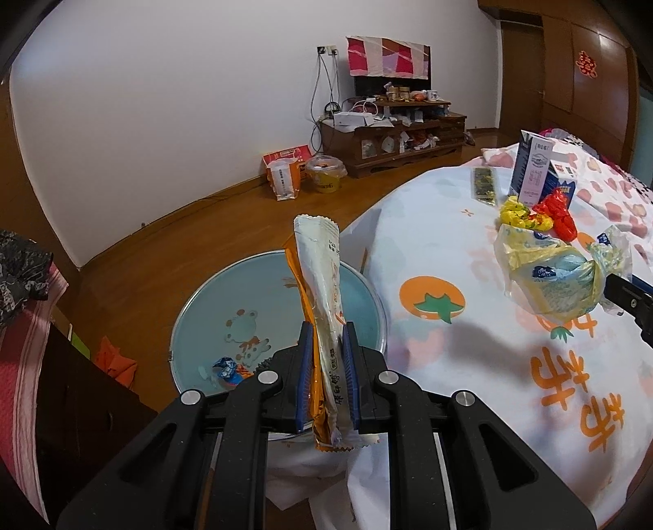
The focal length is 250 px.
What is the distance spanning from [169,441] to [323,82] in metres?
2.222

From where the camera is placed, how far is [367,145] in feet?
5.529

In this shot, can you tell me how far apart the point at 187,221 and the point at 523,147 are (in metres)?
1.975

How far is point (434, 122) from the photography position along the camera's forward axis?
185.4 cm

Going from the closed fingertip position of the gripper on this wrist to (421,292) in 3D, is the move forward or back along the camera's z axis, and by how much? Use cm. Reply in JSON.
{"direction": "forward", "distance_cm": 9.5}

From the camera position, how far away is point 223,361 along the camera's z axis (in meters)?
0.285

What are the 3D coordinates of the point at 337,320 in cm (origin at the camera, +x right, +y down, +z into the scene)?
(0.6, 2.6, 12.5)

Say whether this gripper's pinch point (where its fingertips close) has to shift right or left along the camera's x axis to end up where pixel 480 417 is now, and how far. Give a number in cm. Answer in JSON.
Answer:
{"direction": "right", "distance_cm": 4.3}

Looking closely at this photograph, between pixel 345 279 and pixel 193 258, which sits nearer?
pixel 345 279

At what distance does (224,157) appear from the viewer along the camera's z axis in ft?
5.519

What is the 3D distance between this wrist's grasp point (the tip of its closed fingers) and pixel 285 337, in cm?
29.5

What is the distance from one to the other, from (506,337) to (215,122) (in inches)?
77.71

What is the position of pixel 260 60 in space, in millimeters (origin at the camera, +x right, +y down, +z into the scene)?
(-481, -1514, 1322)

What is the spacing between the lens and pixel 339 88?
171.7 centimetres

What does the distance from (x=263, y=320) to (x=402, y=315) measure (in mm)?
230

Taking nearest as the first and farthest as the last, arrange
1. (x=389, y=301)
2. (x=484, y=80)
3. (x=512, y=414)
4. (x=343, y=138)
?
1. (x=512, y=414)
2. (x=389, y=301)
3. (x=343, y=138)
4. (x=484, y=80)

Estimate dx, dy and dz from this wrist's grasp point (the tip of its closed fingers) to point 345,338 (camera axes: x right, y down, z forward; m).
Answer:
(0.009, -0.004, -0.023)

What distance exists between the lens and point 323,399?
98 mm

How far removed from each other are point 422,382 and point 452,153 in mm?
2719

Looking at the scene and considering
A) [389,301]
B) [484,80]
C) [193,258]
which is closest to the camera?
[389,301]

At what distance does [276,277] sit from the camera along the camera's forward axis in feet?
1.094

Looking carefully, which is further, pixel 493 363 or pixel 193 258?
pixel 193 258

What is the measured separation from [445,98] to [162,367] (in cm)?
351.7

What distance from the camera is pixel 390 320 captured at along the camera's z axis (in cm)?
21.1

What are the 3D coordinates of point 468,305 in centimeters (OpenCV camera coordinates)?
(13.5, 3.5, 21.0)

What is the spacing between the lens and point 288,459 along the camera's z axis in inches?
12.34
